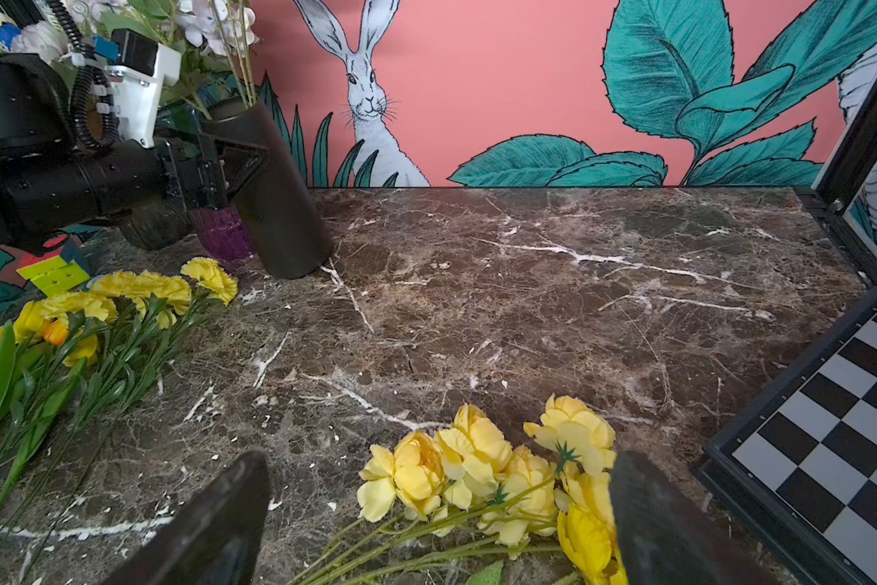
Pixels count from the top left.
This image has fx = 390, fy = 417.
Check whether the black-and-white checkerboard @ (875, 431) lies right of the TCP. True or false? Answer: True.
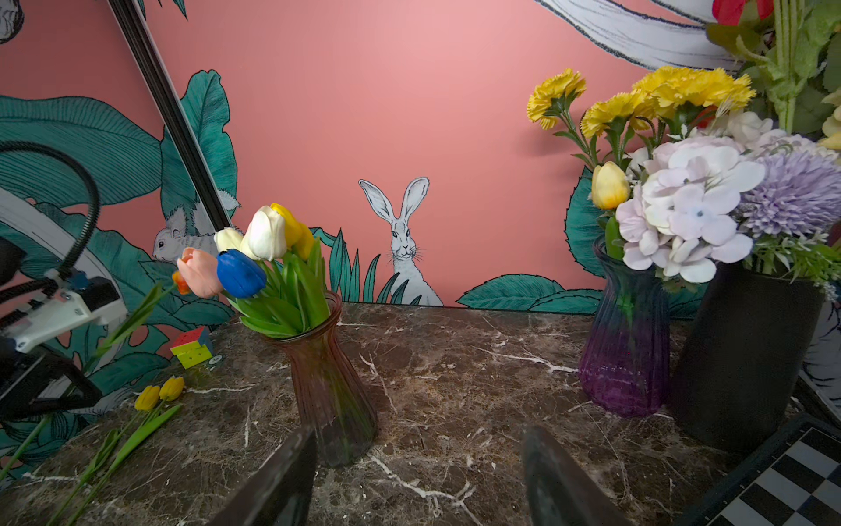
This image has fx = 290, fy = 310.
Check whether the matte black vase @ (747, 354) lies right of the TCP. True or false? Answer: True.
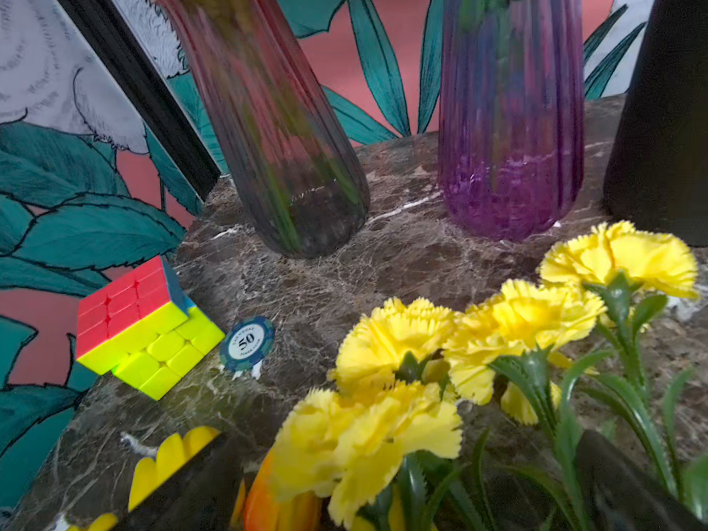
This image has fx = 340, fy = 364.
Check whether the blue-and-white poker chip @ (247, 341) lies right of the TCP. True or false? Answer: False.
